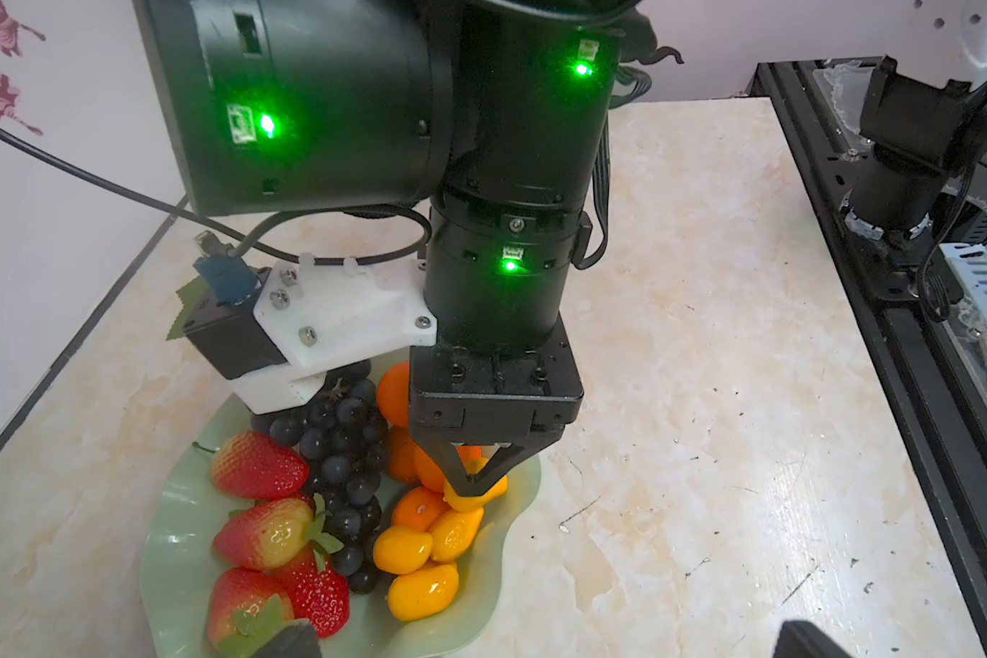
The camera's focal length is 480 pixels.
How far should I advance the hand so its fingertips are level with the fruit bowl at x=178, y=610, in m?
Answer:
0.117 m
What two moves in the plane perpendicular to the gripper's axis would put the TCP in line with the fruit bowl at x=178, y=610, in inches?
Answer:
7.5 in left, then 5.1 in down
